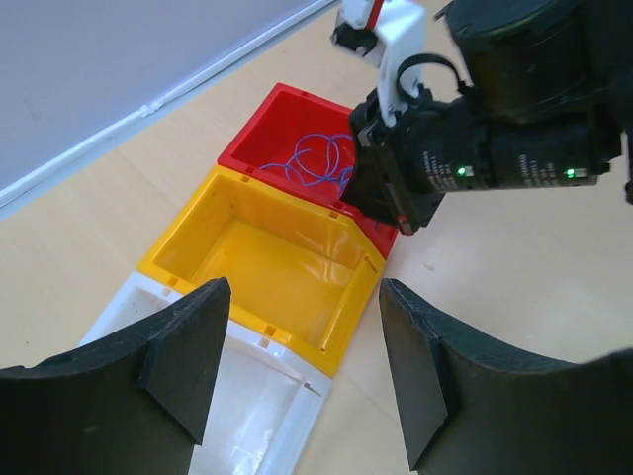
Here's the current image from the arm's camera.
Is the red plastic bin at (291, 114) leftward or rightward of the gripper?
Left, judging by the image.
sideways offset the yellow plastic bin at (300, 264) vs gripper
1.3 centimeters to the left, roughly.
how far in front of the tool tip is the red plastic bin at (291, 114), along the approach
29.1 centimeters from the fingertips.
